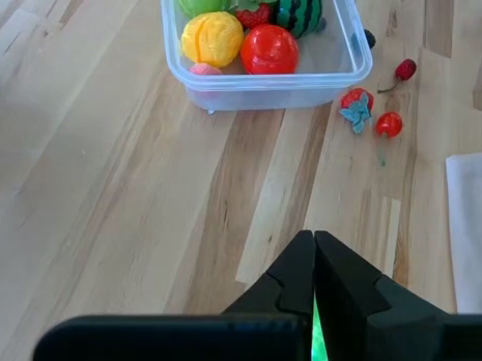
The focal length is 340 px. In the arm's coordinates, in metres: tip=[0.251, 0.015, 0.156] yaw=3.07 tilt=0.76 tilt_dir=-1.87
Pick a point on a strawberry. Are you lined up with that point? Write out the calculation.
Strawberry: pixel (257, 17)
Where the gripper would land if lowered vertically: (258, 294)
Error right in the image ≈ -0.012 m
Error up in the image ≈ 0.256 m
Image right, in the arm's axes = (cos(yaw), sin(yaw)) = (cos(3.07), sin(3.07)) = (-0.997, 0.072)
Image up, in the arm's axes = (-sin(yaw), cos(yaw)) = (-0.072, -0.997)
Move = error right × image right + error up × image up = -0.012 × (-0.997, 0.072) + 0.256 × (-0.072, -0.997) = (-0.006, -0.256) m
Target = tip + move = (0.251, 0.015) + (-0.006, -0.256) = (0.245, -0.241) m
Distance to move = √((-0.006)² + (-0.256)²) = 0.256 m
Lined up (within 0.02 m)? 0.256 ≥ 0.02, so no
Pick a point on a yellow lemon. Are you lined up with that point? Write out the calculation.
Yellow lemon: pixel (214, 35)
Where the gripper would land if lowered vertically: (258, 294)
Error right in the image ≈ -0.052 m
Error up in the image ≈ 0.223 m
Image right, in the arm's axes = (cos(yaw), sin(yaw)) = (cos(3.07), sin(3.07)) = (-0.997, 0.072)
Image up, in the arm's axes = (-sin(yaw), cos(yaw)) = (-0.072, -0.997)
Move = error right × image right + error up × image up = -0.052 × (-0.997, 0.072) + 0.223 × (-0.072, -0.997) = (0.036, -0.226) m
Target = tip + move = (0.251, 0.015) + (0.036, -0.226) = (0.287, -0.211) m
Distance to move = √(0.036² + (-0.226)²) = 0.229 m
Lined up (within 0.02 m)? 0.229 ≥ 0.02, so no
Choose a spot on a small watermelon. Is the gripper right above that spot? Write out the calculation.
Small watermelon: pixel (293, 20)
Where the gripper would land if lowered vertically: (258, 294)
Error right in the image ≈ 0.023 m
Error up in the image ≈ 0.260 m
Image right, in the arm's axes = (cos(yaw), sin(yaw)) = (cos(3.07), sin(3.07)) = (-0.997, 0.072)
Image up, in the arm's axes = (-sin(yaw), cos(yaw)) = (-0.072, -0.997)
Move = error right × image right + error up × image up = 0.023 × (-0.997, 0.072) + 0.260 × (-0.072, -0.997) = (-0.042, -0.258) m
Target = tip + move = (0.251, 0.015) + (-0.042, -0.258) = (0.209, -0.243) m
Distance to move = √((-0.042)² + (-0.258)²) = 0.261 m
Lined up (within 0.02 m)? 0.261 ≥ 0.02, so no
